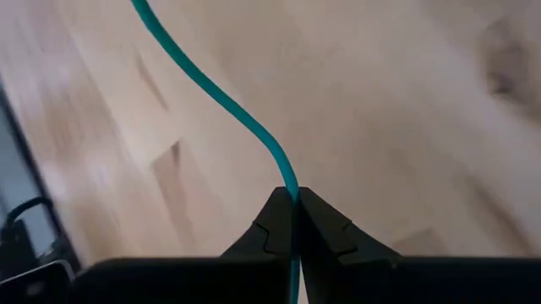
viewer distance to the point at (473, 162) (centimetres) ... 10.8
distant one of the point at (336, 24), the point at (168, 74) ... point at (168, 74)
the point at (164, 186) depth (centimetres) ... 17.4
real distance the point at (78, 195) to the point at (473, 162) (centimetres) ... 25.4
